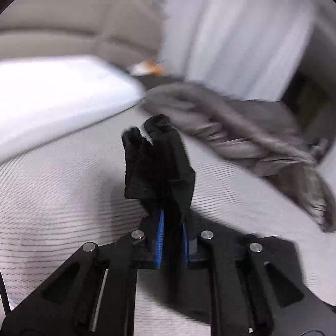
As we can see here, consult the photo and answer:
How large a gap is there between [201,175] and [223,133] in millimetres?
286

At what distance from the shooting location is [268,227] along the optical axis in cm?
42.5

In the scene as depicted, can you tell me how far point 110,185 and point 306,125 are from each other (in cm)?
357.7

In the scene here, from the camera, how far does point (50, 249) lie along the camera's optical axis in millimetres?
163

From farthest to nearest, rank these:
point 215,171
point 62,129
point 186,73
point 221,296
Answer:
1. point 186,73
2. point 215,171
3. point 62,129
4. point 221,296

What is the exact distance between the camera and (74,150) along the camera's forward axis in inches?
12.96

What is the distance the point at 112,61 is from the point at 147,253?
117.4 cm

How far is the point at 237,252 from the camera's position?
61mm

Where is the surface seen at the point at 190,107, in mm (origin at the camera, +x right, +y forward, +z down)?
(96, 671, -268)

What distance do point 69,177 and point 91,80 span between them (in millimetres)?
367

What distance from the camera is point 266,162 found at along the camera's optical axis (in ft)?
2.140

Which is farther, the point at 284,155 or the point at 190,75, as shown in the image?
the point at 190,75

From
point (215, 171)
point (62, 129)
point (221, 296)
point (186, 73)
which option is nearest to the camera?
point (221, 296)

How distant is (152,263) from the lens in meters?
0.063

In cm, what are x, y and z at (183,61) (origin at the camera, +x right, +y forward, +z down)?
(16.7, 149.8, -118.5)

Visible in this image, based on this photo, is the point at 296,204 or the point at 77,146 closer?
the point at 77,146

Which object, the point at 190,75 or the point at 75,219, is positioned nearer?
the point at 75,219

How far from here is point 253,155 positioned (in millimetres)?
653

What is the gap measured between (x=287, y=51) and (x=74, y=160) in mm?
2005

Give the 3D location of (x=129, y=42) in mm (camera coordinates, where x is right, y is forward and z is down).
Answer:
(-283, 852, -879)

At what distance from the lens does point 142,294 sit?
7.03 inches

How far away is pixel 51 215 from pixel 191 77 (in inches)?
73.37

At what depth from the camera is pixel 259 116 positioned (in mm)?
614
